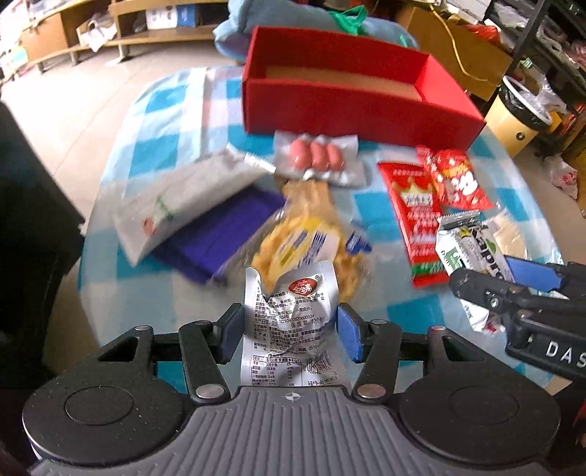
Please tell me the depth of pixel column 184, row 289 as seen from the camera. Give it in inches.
Around 8 inches.
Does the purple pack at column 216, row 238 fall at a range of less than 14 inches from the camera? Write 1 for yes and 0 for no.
1
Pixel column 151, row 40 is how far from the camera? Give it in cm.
I'd estimate 72 centimeters.
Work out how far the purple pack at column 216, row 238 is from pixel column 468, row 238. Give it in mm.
Approximately 182 millimeters.
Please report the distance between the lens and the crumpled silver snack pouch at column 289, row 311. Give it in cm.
Close to 14 centimeters.
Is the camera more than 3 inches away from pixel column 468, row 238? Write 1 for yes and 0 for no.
1
